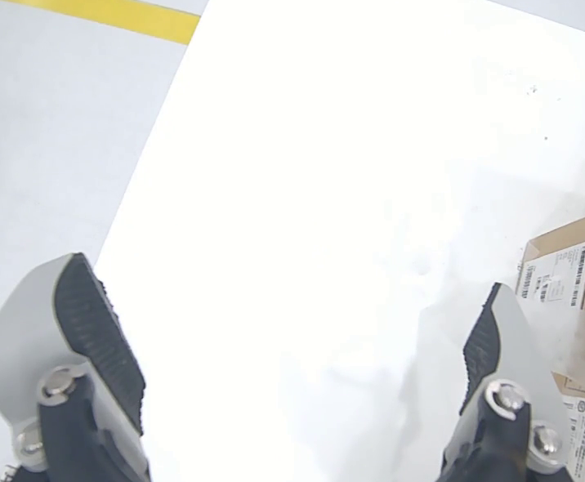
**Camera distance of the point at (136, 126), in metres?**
About 1.107 m

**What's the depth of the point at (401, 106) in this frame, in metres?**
About 0.410 m

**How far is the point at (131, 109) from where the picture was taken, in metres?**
About 1.118 m

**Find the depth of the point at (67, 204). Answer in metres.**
About 1.066 m

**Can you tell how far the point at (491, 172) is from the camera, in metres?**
About 0.393 m

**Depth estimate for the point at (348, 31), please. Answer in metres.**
About 0.429 m

